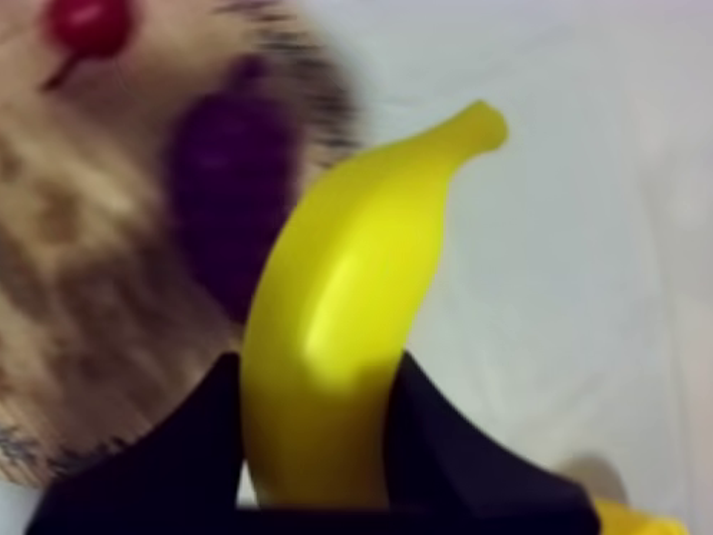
Which is at less depth: pixel (129, 121) or pixel (423, 89)?
pixel (129, 121)
Which is at less depth: pixel (2, 241) or pixel (538, 102)?
pixel (2, 241)
Which is at less depth: pixel (171, 296) or pixel (709, 205)?
pixel (171, 296)
Need depth of pixel (477, 62) from the camera. Report lengths in inches. Leave out the unit.
13.1
How far does pixel (709, 205) sit from pixel (477, 62) in inches? Leave out the unit.
8.3
